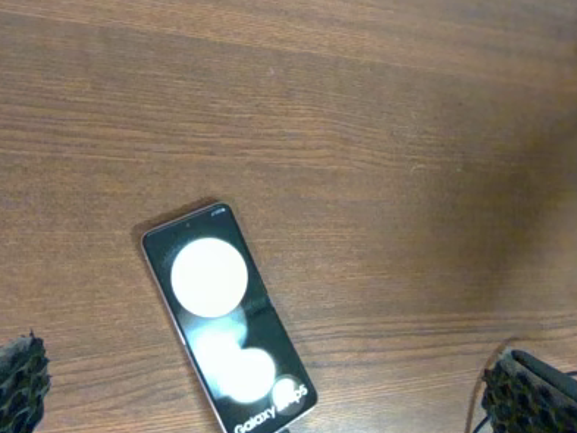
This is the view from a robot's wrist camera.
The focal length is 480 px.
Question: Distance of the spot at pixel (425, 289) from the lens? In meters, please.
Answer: about 0.427 meters

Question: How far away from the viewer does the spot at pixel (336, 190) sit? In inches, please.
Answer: about 16.1 inches

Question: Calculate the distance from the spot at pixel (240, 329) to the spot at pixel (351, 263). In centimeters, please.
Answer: about 11.2 centimeters

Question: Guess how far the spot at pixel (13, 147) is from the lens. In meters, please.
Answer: about 0.313 meters

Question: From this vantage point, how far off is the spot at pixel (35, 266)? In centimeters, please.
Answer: about 30.6 centimeters

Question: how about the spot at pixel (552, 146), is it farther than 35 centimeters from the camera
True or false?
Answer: true

